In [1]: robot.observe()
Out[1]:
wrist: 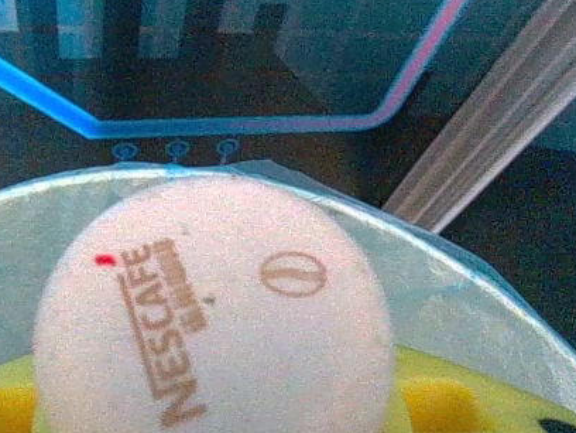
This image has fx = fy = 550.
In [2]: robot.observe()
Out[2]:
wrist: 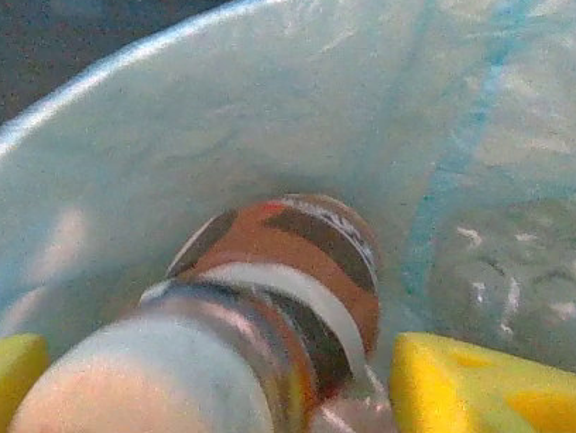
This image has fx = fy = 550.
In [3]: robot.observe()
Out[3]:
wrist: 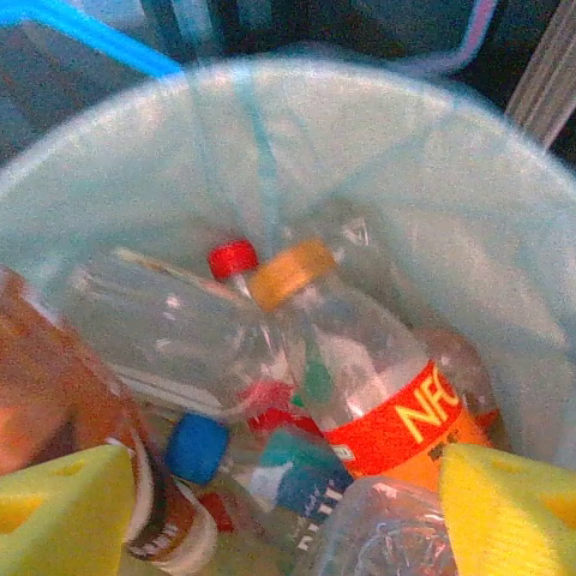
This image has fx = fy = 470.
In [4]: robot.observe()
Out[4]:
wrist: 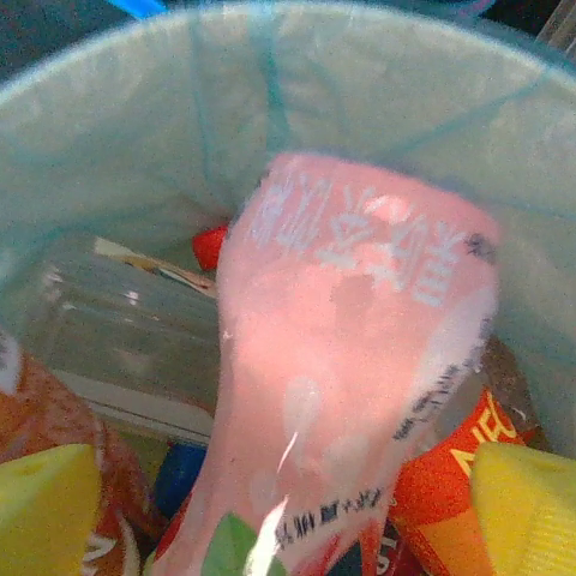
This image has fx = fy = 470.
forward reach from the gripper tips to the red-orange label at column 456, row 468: 40 mm.
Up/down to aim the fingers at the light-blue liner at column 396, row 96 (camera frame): Up.
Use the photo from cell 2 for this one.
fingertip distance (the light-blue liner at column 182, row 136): 79 mm.
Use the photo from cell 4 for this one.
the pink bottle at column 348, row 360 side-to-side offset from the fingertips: Right: 12 mm.
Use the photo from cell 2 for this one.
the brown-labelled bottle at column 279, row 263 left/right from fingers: Right: 13 mm.
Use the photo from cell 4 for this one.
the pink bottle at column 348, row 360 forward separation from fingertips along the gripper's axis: 8 mm.
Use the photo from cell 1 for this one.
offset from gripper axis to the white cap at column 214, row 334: Left: 1 mm, then up: 33 mm.
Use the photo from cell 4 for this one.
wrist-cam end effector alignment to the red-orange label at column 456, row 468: Right: 55 mm, then down: 43 mm.
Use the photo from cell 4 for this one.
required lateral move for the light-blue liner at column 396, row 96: Right.
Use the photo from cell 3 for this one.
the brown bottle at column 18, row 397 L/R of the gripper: Left.
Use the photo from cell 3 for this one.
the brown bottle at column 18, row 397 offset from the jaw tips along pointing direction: 44 mm.
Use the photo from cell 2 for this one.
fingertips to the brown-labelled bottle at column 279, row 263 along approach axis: 26 mm.
